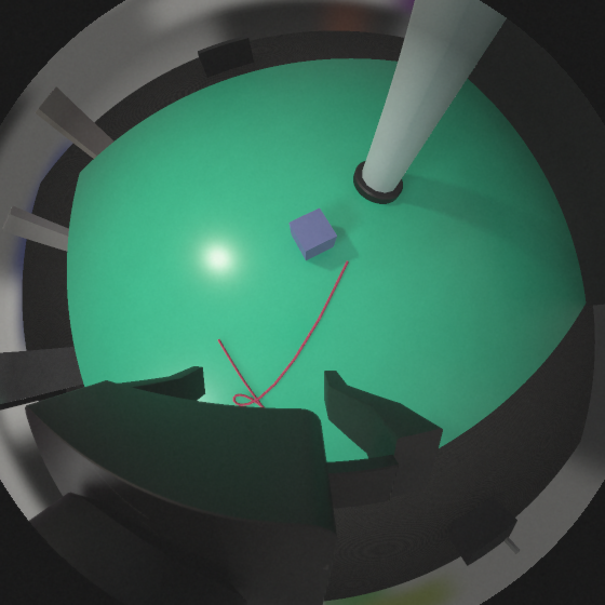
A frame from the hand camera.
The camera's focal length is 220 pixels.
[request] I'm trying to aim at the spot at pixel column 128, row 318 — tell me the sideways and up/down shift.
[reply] 320 mm left, 32 mm up
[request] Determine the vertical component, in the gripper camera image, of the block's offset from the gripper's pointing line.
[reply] 154 mm up
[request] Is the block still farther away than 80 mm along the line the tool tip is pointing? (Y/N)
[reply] Y
